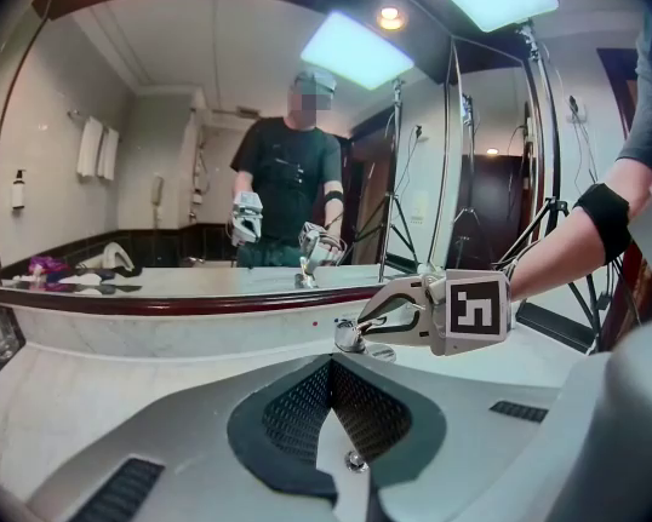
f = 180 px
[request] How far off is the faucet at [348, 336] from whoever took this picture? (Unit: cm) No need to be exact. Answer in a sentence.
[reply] It's 29 cm away.
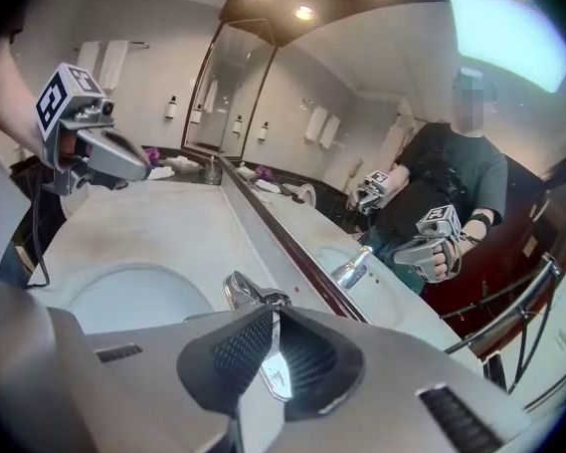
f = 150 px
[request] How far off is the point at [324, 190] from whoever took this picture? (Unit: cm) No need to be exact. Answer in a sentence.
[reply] It's 188 cm away.
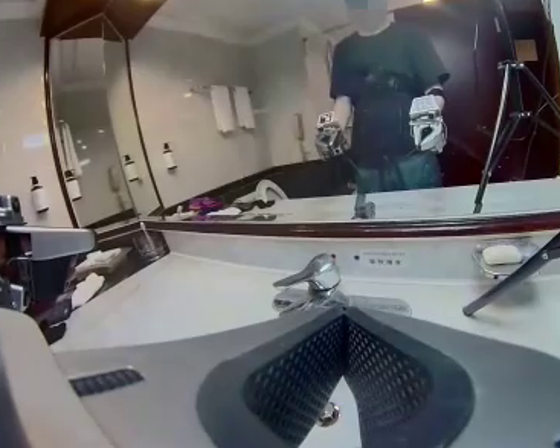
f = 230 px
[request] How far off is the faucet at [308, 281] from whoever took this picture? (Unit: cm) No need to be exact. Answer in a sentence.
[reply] It's 37 cm away.
